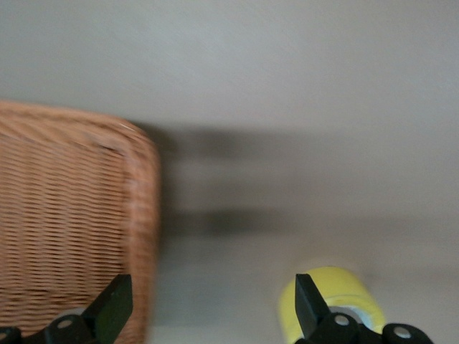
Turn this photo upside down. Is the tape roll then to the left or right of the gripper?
left
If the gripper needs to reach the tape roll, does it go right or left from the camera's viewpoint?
right
